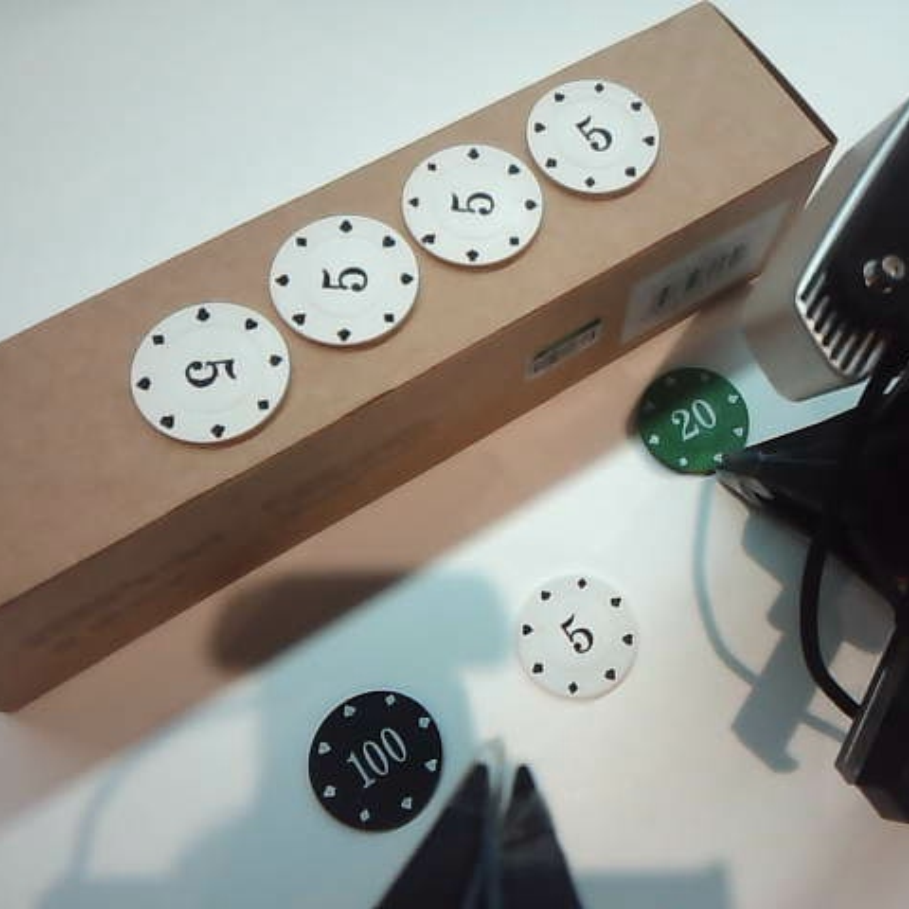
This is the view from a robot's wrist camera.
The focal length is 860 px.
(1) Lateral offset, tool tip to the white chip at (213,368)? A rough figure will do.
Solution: 9 centimeters left.
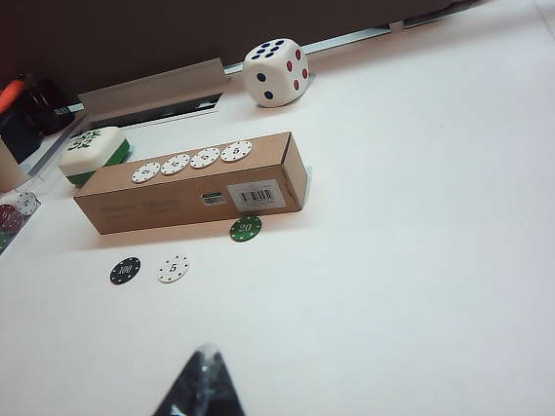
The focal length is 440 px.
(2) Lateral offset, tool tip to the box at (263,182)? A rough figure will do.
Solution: 2 centimeters right.
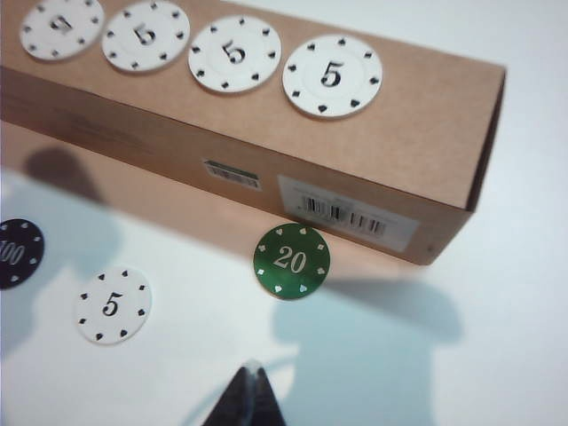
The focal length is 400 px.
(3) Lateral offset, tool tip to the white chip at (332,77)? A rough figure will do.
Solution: 2 centimeters right.
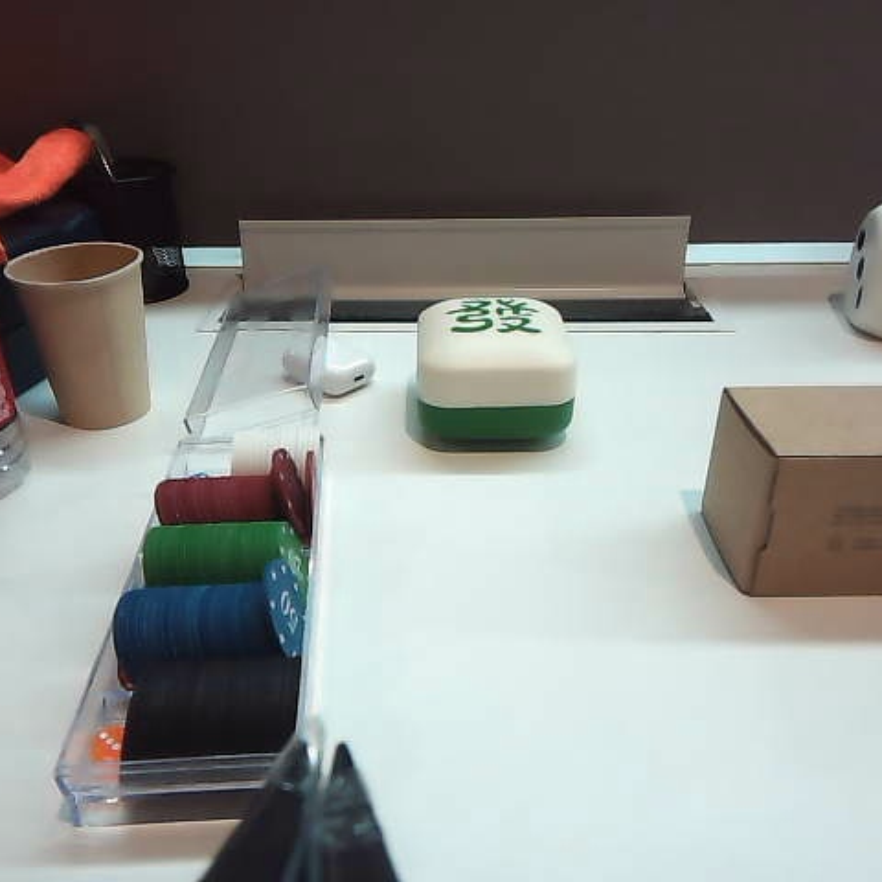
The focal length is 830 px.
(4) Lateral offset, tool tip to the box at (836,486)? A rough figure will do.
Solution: 18 centimeters right.
